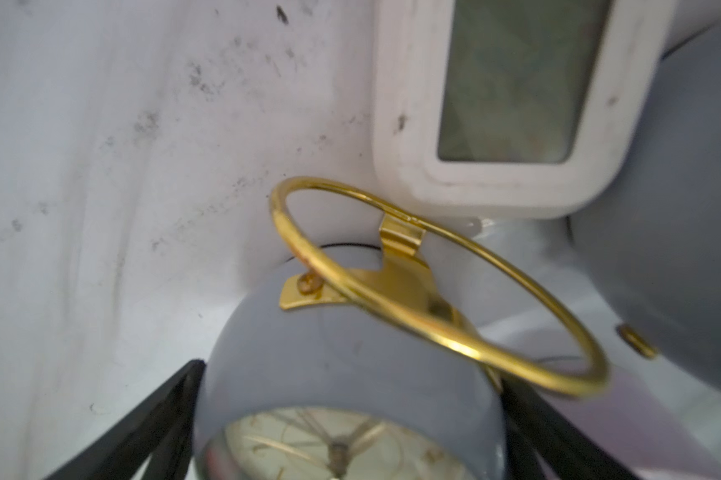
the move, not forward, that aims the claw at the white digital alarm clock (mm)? 33 mm right and 88 mm up
